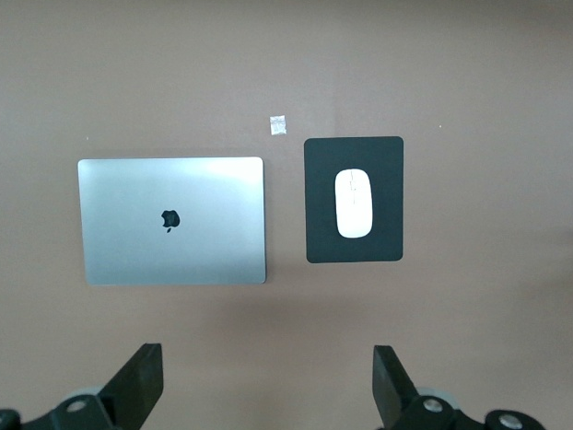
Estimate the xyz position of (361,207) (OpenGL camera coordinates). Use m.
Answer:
(0.122, 0.012, -0.578)

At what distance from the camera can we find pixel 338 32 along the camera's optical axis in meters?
0.569

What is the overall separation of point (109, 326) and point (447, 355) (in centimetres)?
59.4

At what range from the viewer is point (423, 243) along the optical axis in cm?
59.8

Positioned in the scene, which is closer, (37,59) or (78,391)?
(37,59)

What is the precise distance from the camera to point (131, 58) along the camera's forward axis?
57.8 cm

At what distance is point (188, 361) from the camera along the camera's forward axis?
0.625 metres

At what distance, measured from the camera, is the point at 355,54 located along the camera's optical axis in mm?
572

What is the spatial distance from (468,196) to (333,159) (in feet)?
0.767

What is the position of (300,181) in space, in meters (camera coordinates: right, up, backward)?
(0.024, 0.055, -0.593)

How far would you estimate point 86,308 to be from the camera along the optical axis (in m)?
0.619

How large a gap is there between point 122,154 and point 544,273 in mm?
741

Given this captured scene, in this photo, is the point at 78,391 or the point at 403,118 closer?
the point at 403,118

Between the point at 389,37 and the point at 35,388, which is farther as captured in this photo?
the point at 35,388

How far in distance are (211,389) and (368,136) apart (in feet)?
1.692

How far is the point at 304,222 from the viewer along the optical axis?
599 mm

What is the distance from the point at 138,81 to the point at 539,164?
67.3 cm

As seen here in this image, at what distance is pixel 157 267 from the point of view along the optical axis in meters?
0.604

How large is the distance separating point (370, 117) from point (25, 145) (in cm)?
57.3

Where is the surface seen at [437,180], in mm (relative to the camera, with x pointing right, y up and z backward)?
(250, 57, -588)

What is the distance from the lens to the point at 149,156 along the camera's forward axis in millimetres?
593
